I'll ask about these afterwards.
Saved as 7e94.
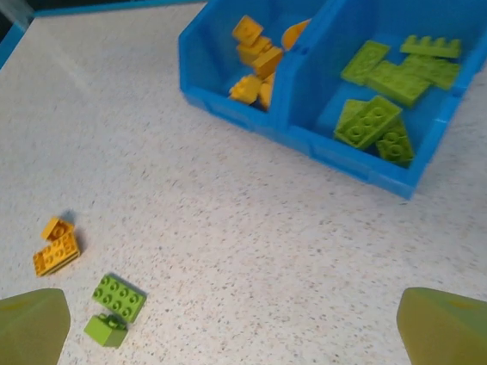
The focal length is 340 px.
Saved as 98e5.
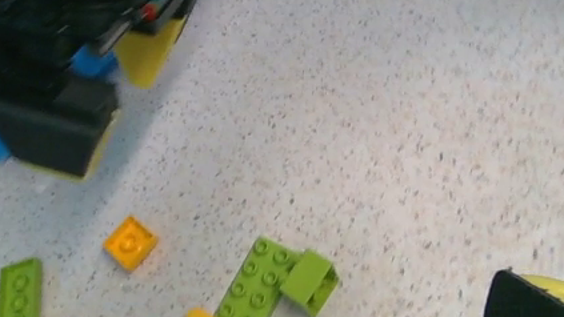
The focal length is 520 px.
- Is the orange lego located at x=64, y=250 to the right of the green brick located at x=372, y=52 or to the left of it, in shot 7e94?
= left
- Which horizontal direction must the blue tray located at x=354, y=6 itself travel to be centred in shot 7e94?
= left
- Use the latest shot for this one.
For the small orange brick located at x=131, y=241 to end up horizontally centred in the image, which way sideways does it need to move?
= right
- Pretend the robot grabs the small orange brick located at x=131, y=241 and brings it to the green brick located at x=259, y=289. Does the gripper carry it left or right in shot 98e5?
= right
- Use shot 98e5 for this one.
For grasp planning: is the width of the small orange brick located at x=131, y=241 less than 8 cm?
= yes
